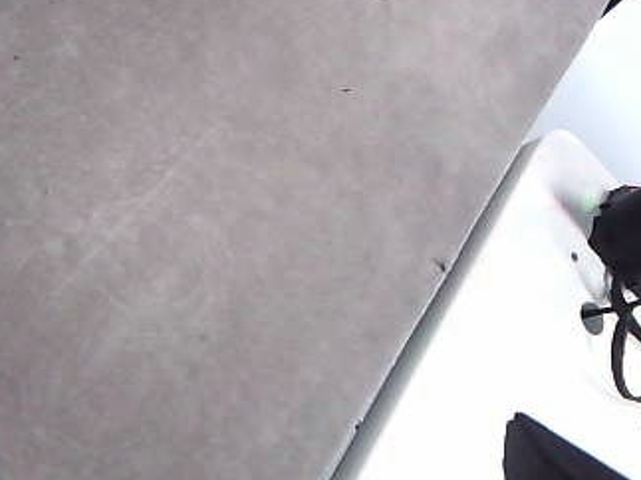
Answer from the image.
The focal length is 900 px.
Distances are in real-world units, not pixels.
- Euclidean distance pixel 511,211 to pixel 54,445: 11.8 in
- Euclidean distance pixel 391,70 to pixel 126,429: 10.1 in
- nearest pick (pixel 389,60, pixel 195,244): pixel 195,244
- true distance pixel 195,244 to pixel 389,60: 7.0 in
- nearest pick (pixel 272,433, pixel 391,70): pixel 272,433
- pixel 126,429 depth value: 14.1 in
